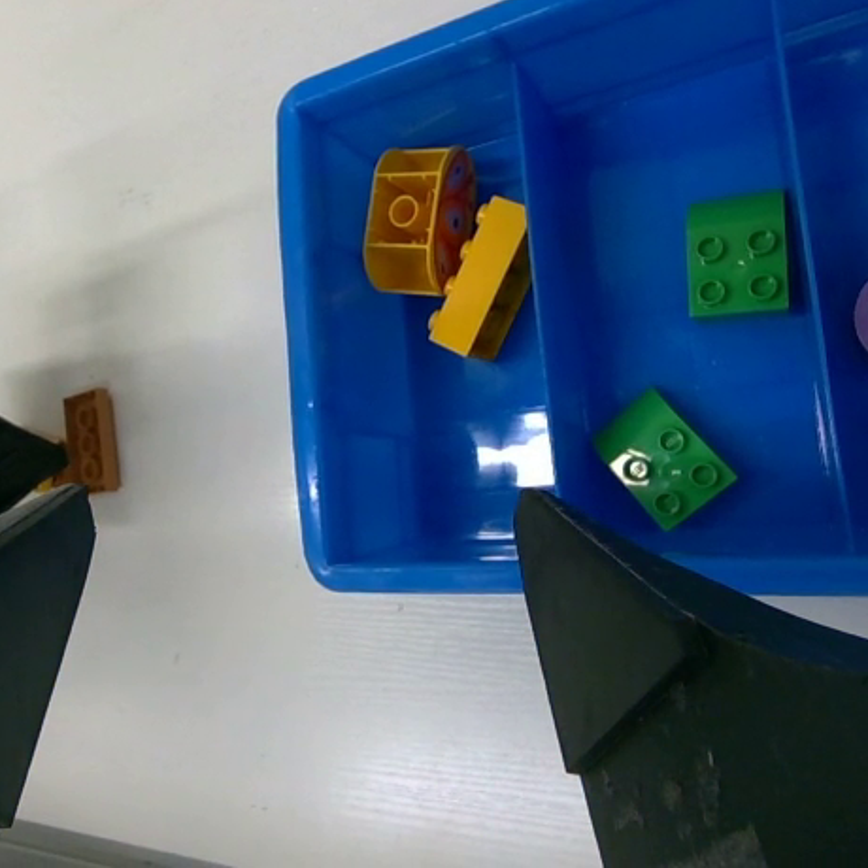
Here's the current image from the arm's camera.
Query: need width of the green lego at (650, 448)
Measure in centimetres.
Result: 3.0 cm
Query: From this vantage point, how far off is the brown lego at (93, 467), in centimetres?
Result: 44.6 cm
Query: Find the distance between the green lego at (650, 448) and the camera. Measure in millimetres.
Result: 273 mm
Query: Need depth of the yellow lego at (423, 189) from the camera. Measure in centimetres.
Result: 30.8 cm
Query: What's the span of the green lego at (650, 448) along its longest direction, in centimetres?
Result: 4.4 cm
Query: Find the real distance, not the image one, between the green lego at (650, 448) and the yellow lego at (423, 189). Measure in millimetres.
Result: 137 mm
